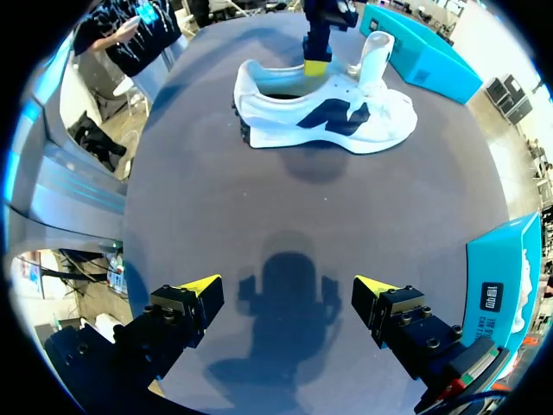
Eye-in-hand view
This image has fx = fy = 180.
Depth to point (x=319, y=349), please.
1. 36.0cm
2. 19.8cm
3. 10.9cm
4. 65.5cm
2.
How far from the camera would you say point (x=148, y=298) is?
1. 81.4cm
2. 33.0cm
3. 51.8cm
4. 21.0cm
4.
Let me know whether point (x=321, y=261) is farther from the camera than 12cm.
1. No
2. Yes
2.
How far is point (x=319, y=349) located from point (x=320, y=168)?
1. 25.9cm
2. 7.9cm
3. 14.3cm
1.
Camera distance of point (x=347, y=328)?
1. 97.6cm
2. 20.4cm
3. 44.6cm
2.
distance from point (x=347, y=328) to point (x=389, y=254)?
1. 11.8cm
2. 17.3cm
1.
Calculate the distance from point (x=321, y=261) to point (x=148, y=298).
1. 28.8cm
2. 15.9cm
1.
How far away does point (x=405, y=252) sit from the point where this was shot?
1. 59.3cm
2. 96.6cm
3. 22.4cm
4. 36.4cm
3.
